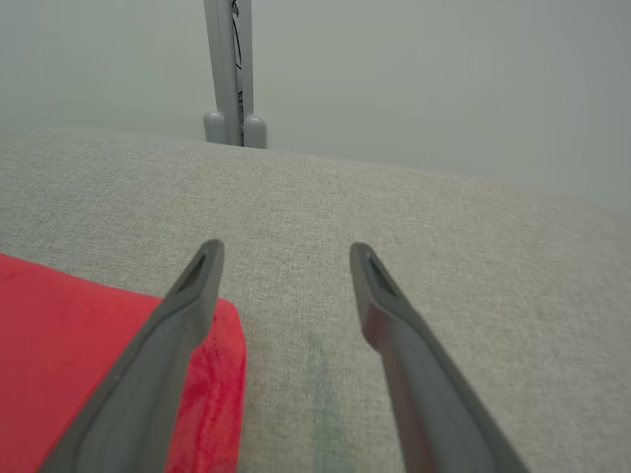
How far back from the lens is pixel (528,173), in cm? 55.7 cm
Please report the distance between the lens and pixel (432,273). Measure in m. 0.199 m
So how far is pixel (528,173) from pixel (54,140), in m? 0.659 m
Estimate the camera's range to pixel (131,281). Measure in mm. 166 mm
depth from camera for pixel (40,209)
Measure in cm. 19.5 cm
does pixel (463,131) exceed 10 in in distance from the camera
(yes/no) yes
